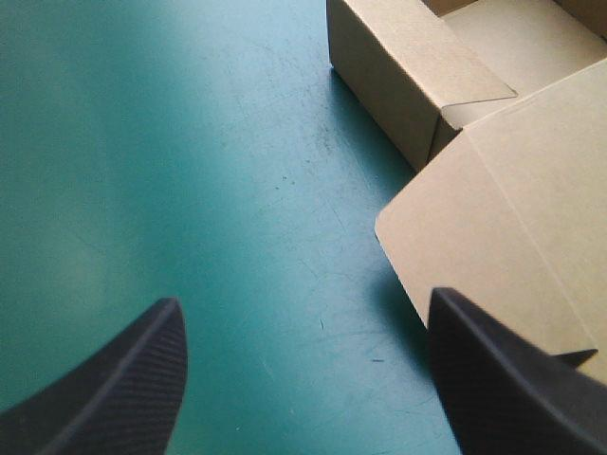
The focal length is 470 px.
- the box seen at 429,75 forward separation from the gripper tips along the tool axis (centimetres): 26.6
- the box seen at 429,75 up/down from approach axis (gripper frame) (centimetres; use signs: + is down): -3.7
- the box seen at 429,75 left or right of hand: right
